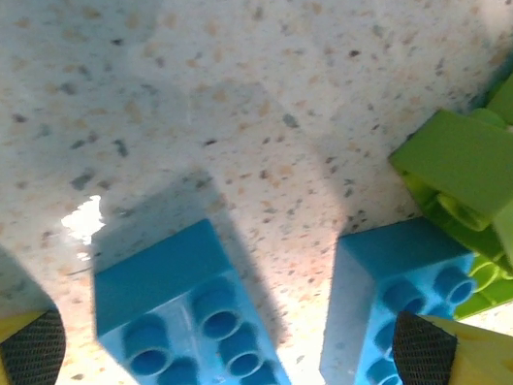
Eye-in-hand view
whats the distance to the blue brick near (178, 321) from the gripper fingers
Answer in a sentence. Measured from the fingertips, the blue brick near (178, 321) is 1.8 cm away.
